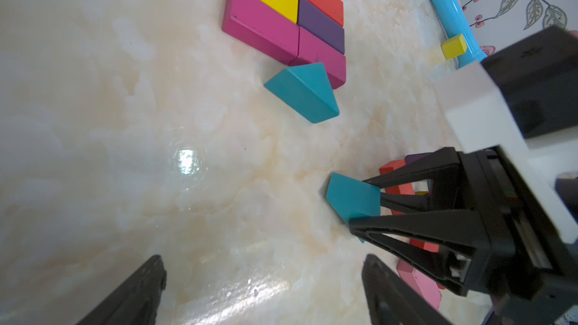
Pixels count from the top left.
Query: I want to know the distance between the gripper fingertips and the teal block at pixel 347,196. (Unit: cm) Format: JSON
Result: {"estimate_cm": 10}
